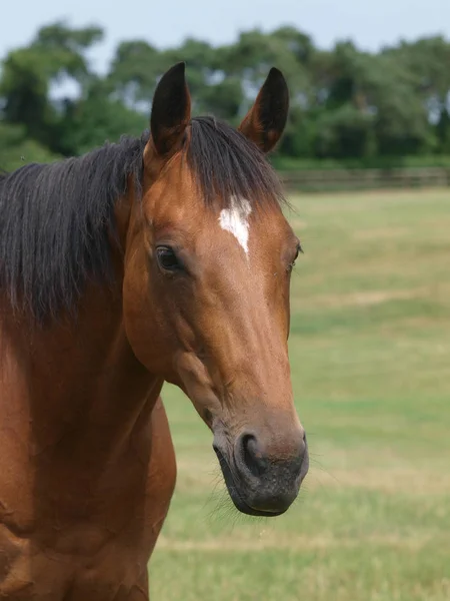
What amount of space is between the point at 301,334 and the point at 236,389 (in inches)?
1511

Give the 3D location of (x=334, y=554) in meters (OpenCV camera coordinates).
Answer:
(0.70, 1.61, 12.94)

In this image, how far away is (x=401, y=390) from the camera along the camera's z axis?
3112 centimetres

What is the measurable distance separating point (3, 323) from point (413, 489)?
1140 cm

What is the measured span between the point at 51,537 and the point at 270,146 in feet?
4.67

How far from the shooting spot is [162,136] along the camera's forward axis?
6.03m

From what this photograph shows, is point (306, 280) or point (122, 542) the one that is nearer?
point (122, 542)

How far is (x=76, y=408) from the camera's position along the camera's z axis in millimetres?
6543

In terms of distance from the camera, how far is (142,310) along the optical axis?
19.3ft

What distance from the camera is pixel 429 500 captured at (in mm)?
16781

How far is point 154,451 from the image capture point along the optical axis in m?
6.98

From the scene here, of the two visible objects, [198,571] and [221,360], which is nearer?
[221,360]

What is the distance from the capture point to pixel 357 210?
74187 millimetres

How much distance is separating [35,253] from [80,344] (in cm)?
33

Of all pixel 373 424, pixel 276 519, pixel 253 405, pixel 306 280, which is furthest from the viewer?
pixel 306 280

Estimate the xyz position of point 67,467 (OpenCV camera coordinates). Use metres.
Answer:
(-0.51, 0.53, 6.52)

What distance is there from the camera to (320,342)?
41.6m

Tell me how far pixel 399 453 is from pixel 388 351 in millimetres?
17059

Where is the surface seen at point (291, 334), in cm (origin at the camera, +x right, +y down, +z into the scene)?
(140, 70, 4272)

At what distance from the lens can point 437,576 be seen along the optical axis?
39.5 feet

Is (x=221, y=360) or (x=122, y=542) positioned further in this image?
(x=122, y=542)

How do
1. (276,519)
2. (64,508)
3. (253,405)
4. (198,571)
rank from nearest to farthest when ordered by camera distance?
(253,405) < (64,508) < (198,571) < (276,519)

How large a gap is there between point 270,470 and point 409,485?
43.9 ft
